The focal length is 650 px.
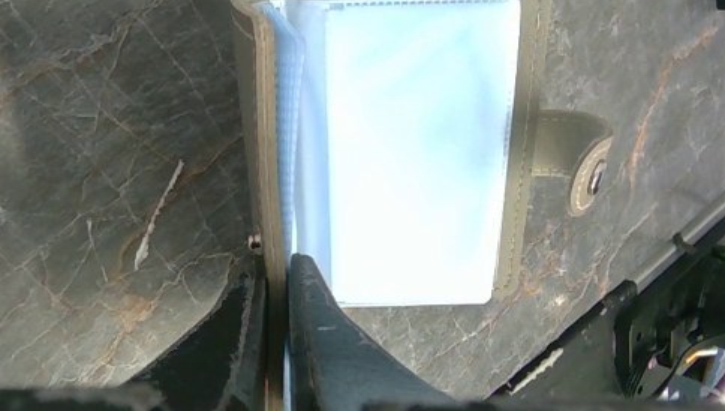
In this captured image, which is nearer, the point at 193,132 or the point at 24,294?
the point at 24,294

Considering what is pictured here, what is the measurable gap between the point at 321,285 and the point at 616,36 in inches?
10.89

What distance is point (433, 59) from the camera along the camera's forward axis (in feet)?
0.57

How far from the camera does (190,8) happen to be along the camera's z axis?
18.2 cm

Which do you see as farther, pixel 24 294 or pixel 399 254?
pixel 399 254

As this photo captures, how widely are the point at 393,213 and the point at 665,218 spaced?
29.1 cm

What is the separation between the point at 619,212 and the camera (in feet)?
1.25

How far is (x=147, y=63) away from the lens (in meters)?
0.18

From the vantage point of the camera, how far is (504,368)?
0.33m

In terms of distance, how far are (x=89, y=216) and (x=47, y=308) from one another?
2.8 centimetres

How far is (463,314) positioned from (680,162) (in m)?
0.21

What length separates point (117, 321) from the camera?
0.18m

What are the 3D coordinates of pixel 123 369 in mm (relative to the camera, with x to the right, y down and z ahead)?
(-73, 50, 190)

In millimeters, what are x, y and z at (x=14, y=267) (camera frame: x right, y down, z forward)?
(-92, 17, 162)

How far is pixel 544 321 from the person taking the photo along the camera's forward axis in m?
0.35

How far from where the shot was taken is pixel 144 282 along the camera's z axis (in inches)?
7.44

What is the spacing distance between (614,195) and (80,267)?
295 millimetres

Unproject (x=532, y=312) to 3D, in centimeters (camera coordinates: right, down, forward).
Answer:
(8.4, 5.4, 34.0)

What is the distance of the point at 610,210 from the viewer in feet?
1.23

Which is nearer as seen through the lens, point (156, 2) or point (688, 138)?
point (156, 2)

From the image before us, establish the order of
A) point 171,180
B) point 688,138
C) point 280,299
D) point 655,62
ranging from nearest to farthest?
point 280,299 → point 171,180 → point 655,62 → point 688,138

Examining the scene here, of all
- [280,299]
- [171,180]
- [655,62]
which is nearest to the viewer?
[280,299]

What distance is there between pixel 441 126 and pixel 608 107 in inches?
7.82
